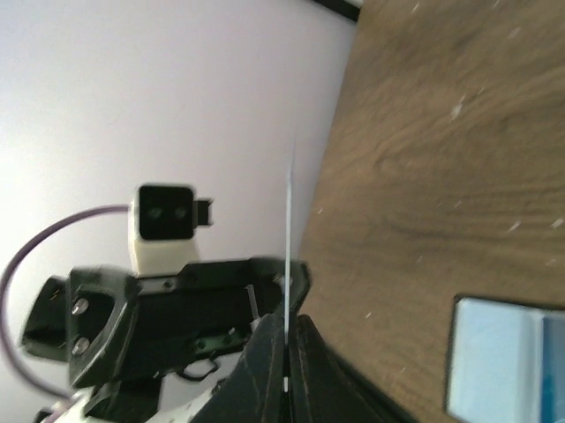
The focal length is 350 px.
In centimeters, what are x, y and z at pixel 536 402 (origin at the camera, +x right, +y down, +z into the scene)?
(17.5, 13.1, 23.4)

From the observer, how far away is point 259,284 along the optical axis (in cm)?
23.9

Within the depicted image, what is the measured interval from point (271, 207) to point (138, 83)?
1.181 feet

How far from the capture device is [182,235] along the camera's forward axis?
25.5 cm

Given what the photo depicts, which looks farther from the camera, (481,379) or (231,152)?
(231,152)

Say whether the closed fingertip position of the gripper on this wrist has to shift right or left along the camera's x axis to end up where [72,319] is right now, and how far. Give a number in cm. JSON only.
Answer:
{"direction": "left", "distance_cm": 11.6}

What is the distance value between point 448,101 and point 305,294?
328 mm

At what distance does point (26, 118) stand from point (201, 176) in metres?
0.32

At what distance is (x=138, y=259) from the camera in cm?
24.0

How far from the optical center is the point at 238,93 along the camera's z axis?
0.72 metres

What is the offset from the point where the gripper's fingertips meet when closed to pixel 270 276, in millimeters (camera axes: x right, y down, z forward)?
(-9, 10, 142)

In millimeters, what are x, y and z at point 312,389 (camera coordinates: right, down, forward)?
(5, 30, 58)

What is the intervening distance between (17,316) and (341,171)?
2.051 feet

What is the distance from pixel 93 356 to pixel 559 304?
0.988 feet

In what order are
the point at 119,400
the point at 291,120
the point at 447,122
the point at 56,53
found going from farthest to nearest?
the point at 291,120 → the point at 56,53 → the point at 447,122 → the point at 119,400

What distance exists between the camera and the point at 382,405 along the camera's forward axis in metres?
0.38

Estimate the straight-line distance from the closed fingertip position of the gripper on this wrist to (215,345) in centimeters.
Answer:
14.2

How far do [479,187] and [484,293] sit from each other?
0.339ft

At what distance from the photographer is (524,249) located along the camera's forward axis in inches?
10.88

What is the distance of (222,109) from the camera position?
0.71 m

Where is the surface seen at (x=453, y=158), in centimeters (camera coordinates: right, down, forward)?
(18.9, -5.9, 37.6)

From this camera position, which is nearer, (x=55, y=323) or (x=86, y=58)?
(x=55, y=323)

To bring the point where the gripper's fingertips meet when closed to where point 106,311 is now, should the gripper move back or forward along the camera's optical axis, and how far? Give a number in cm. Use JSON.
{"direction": "forward", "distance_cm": 9.7}

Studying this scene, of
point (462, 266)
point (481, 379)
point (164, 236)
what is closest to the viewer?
point (164, 236)

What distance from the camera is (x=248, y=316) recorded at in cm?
23.3

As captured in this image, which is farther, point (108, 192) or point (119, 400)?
point (108, 192)

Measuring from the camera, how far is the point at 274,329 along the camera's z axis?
82mm
